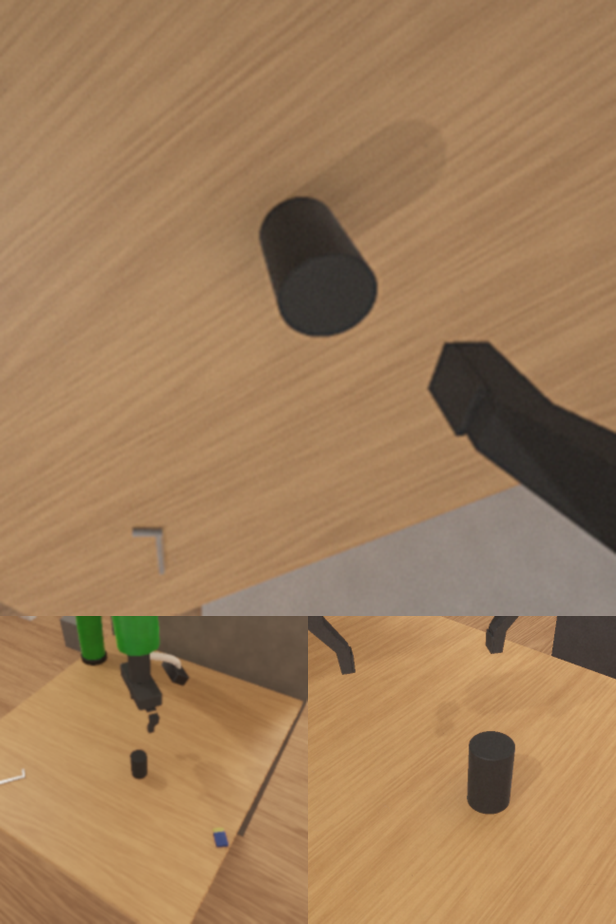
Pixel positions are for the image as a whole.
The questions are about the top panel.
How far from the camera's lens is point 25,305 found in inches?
9.19

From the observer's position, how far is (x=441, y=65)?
221 millimetres

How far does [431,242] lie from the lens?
0.270 metres

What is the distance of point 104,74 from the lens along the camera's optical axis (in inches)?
7.30

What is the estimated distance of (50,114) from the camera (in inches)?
7.36

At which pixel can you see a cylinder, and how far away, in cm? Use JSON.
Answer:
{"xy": [316, 269], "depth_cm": 18.5}

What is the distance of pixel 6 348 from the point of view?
0.246 meters

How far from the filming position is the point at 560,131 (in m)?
0.252

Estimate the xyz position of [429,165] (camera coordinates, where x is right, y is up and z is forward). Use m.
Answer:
(0.054, 0.070, 0.245)

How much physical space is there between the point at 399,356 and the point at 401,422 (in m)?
0.061

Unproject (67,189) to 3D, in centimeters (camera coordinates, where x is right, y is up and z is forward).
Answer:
(-12.1, 6.0, 20.6)

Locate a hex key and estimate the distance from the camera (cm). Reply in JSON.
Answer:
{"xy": [157, 541], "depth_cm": 36.9}

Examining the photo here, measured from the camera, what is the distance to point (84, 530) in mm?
354
